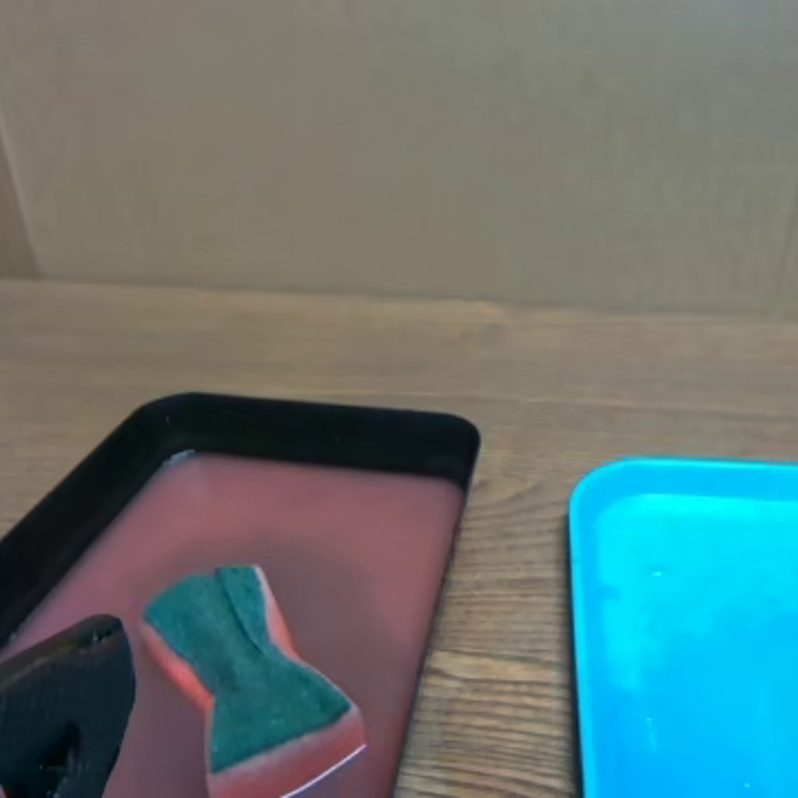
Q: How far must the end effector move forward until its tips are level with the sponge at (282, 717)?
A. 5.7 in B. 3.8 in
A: B
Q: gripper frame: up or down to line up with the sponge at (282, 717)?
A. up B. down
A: B
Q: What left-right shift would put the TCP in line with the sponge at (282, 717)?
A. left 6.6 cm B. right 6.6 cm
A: A
